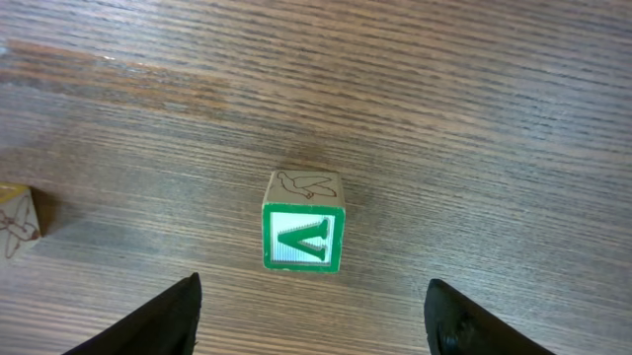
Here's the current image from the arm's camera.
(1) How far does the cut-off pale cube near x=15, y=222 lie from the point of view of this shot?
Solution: 140 mm
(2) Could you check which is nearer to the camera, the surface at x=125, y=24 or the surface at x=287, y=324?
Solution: The surface at x=125, y=24
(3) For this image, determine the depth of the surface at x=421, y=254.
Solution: 156 mm
